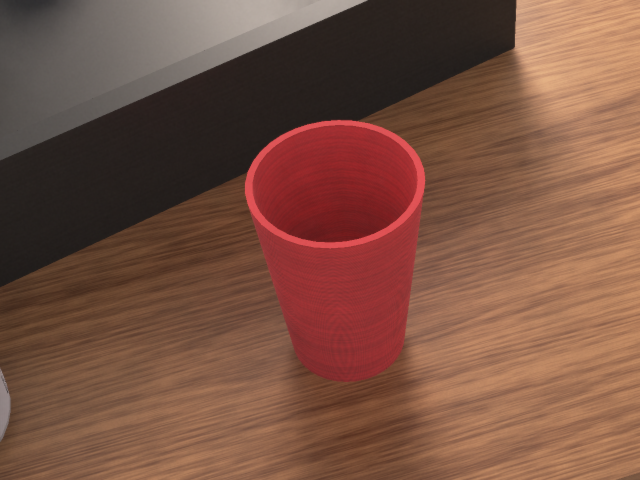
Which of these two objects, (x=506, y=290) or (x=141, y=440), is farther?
(x=506, y=290)

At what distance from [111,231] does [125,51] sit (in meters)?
0.139

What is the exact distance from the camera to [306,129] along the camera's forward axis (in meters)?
0.595

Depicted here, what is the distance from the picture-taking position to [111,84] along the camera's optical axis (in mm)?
775

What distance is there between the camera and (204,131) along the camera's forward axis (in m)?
0.690

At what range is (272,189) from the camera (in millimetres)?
598

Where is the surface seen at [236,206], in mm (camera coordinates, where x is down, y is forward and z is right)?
(-17, 709, -42)

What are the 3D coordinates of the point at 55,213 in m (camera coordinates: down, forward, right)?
(-0.013, 0.672, -0.126)

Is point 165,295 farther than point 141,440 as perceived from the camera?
Yes

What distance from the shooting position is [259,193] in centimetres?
58.5

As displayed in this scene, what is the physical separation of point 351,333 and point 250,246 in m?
0.110

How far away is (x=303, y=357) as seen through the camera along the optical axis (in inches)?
24.77

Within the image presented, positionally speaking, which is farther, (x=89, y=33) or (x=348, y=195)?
(x=89, y=33)

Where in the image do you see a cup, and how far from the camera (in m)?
[340,203], 0.623 m

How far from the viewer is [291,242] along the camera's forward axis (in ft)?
1.810

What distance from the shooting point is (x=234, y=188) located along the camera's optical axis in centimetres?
71.7

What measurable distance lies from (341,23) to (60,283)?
0.187 m

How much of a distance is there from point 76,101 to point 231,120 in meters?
0.116
